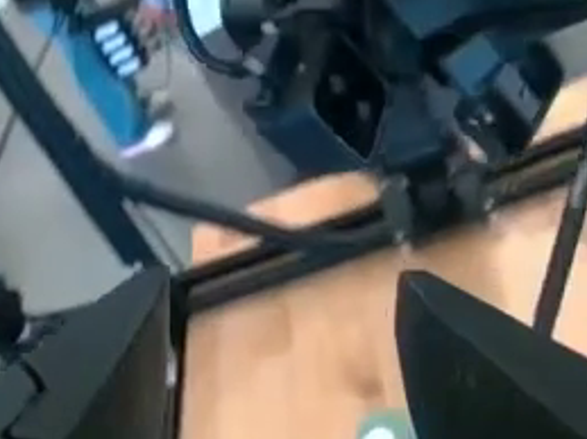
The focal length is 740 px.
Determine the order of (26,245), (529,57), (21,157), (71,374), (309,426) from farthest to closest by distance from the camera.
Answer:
(21,157) > (26,245) > (309,426) > (529,57) > (71,374)

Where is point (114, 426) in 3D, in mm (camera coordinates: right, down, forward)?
(-18, 21, 73)

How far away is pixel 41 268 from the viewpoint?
9.254ft

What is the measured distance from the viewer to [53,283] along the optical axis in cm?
270.6

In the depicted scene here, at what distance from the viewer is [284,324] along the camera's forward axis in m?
0.888

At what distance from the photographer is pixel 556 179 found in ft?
2.889

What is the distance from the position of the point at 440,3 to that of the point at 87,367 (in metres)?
0.233

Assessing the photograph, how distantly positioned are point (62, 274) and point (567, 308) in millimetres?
2282

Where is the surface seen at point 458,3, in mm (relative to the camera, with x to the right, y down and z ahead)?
(60, -79, 272)

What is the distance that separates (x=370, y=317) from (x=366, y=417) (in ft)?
0.425

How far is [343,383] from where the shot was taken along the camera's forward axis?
2.602 ft

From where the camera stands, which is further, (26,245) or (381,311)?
(26,245)

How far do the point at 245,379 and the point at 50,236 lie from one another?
2.327 meters

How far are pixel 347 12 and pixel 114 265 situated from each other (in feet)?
8.055

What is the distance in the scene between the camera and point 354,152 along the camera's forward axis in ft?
1.001

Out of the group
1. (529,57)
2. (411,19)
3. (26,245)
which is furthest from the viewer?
(26,245)

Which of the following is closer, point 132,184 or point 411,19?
point 411,19

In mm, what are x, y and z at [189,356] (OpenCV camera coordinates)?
(-131, 168, 910)

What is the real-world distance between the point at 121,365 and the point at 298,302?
0.838m

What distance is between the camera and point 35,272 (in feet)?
9.204

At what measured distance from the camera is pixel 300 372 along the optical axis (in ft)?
2.707

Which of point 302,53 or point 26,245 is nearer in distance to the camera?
point 302,53

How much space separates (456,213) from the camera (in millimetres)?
895
